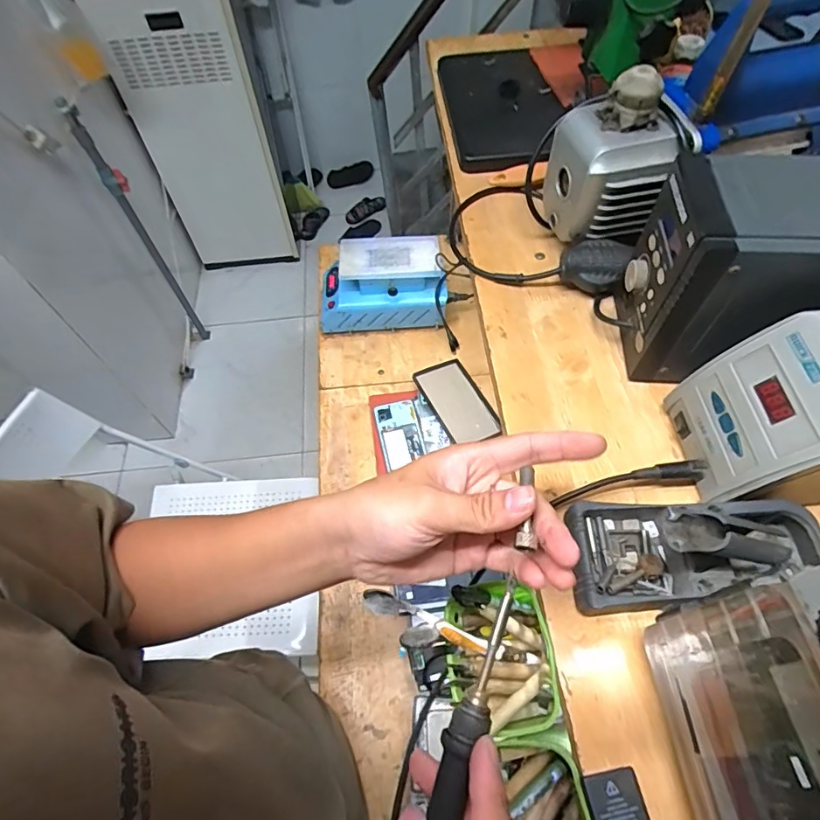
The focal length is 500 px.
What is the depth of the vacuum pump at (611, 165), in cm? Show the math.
Edge pixels: (637, 65), (595, 238)
Actual span ≈ 16.9 cm
Span in pixels = √((637 - 595)² + (238 - 65)²) = 178 px
Distance from the camera = focal length × actual span / span in pixels = 500 × 16.9 / 178 = 47.5 cm
